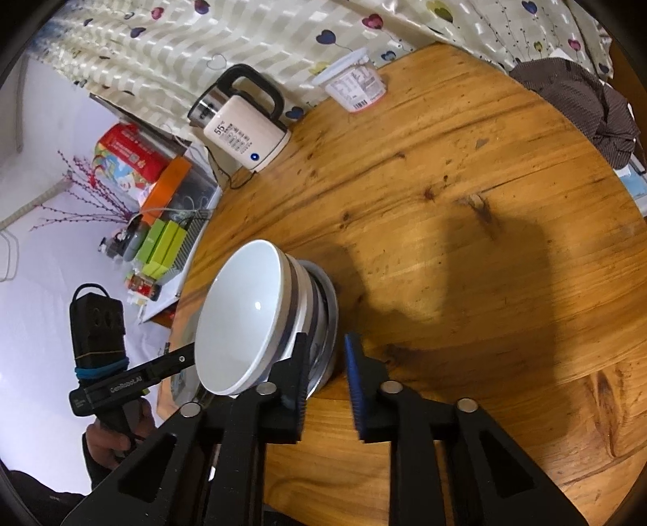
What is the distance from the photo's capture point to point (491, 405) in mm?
98

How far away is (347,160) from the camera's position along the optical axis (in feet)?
0.993

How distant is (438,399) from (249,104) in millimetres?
612

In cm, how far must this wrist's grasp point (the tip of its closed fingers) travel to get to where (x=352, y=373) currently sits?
4.1

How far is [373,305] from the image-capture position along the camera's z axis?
0.183 metres

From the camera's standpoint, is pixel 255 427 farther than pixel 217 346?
No

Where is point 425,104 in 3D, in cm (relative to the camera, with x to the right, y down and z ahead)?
(13.4, -22.2, 25.0)

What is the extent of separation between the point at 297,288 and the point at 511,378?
0.133 meters

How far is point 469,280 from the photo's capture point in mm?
140

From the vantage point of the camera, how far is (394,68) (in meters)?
0.378

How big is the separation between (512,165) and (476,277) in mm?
104

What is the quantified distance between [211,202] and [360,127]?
672 mm

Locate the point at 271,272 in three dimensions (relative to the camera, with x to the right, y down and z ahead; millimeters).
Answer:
(-37, -1, 178)

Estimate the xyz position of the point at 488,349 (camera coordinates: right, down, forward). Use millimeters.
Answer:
(94, 43, 114)

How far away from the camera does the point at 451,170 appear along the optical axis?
0.601ft

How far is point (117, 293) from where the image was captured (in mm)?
972

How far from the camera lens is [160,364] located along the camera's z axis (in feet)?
0.532

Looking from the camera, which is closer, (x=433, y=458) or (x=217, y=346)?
(x=433, y=458)

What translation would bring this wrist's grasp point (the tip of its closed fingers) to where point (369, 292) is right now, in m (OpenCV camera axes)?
(0.035, -0.022, 0.061)

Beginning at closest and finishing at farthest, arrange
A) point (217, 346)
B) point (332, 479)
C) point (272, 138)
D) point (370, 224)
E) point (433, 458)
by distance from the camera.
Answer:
point (433, 458) < point (332, 479) < point (217, 346) < point (370, 224) < point (272, 138)

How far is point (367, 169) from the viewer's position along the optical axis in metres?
0.264

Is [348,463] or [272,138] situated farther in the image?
[272,138]

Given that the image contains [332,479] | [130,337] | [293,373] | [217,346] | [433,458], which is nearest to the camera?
[433,458]

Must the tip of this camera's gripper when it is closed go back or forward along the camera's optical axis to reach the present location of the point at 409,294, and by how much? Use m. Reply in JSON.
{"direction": "forward", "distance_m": 0.037}

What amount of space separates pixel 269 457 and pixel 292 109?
718 mm

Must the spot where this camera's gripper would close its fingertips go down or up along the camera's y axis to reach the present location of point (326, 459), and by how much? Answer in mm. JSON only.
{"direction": "down", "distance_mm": 97}

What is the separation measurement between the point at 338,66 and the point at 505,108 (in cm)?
25.4
